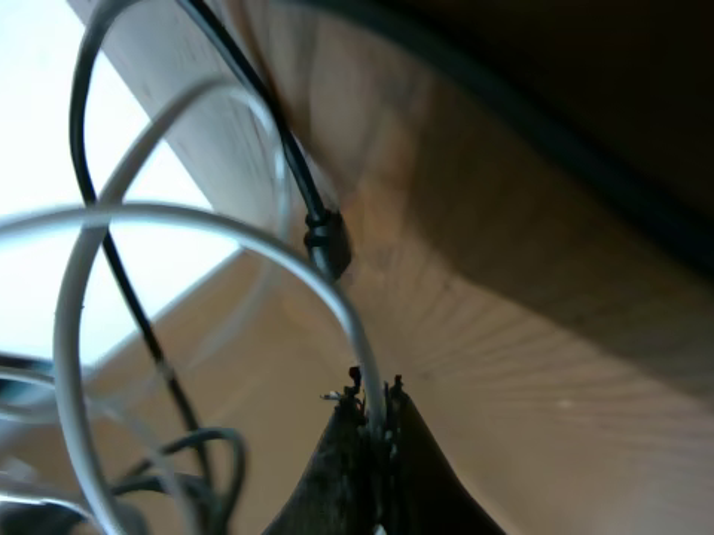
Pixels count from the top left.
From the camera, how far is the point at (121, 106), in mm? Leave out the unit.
461
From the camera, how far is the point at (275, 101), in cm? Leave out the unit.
12.2
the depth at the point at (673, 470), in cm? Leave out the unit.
8.7
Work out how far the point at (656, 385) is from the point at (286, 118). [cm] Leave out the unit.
10.1
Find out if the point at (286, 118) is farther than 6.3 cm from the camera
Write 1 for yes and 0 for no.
1
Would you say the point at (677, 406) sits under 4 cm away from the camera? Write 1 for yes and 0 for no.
0
